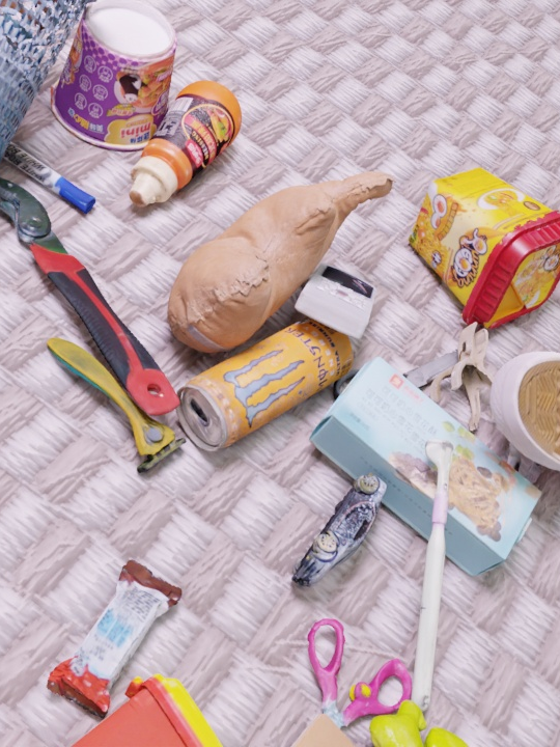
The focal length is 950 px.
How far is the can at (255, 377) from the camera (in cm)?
74.5
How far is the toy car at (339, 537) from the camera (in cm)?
69.5
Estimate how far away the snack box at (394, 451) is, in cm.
74.2
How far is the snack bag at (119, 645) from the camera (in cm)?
61.1
